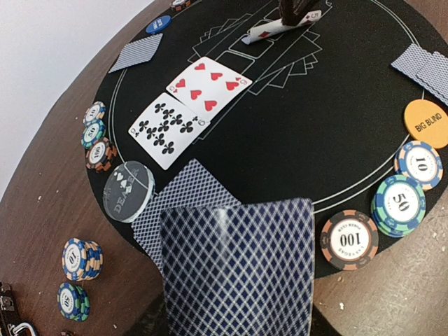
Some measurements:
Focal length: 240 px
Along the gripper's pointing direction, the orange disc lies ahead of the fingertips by 9 centimetres.
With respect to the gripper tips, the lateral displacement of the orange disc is 16 centimetres right.
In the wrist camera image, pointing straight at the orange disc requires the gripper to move up.
